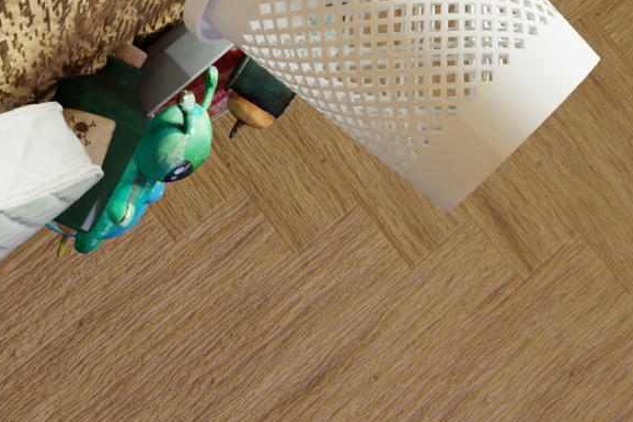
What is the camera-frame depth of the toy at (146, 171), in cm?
86.0
